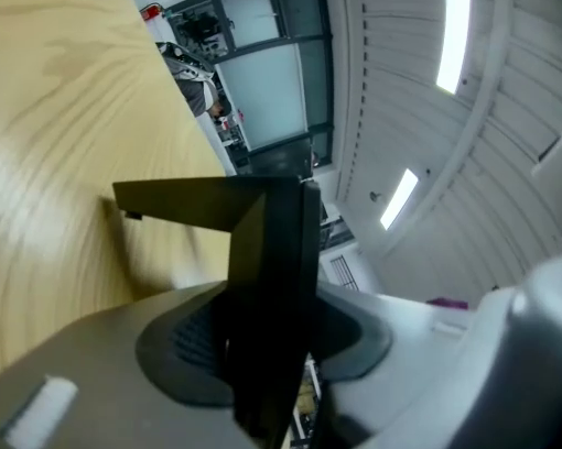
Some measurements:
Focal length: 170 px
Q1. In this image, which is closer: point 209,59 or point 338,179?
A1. Point 209,59.

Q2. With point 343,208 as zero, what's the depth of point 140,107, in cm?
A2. Approximately -423.0 centimeters.

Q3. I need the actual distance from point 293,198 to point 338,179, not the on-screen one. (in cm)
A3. Approximately 408.5 centimeters.

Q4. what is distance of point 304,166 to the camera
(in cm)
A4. Approximately 115.6 centimeters.

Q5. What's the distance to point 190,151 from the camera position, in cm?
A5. Approximately 21.5 centimeters.

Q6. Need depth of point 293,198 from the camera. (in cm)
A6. Approximately 7.9 centimeters.

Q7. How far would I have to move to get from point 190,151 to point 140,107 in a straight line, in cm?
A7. Approximately 11.3 centimeters.

